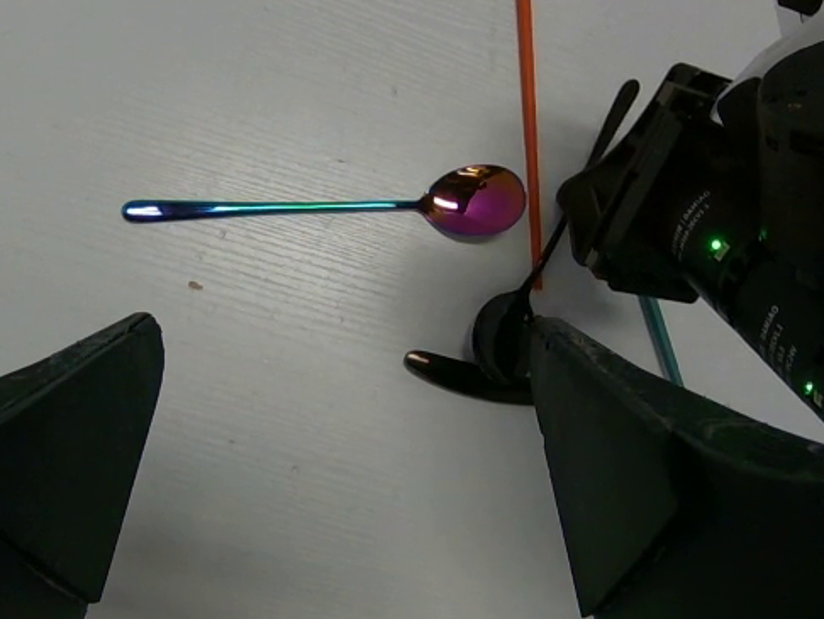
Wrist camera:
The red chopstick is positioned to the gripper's right.
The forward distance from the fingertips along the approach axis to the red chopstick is 0.286 m.
